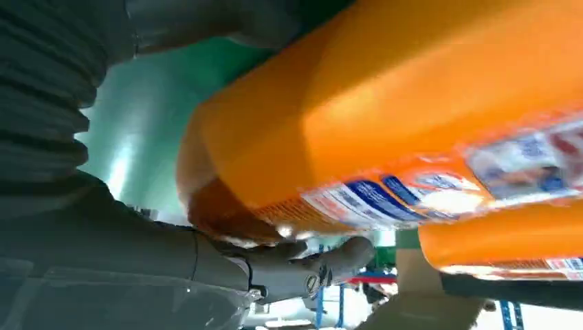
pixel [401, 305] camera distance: 739 millimetres
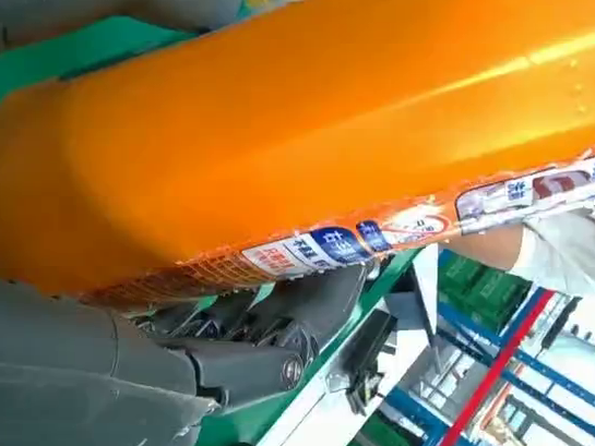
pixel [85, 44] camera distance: 253 millimetres
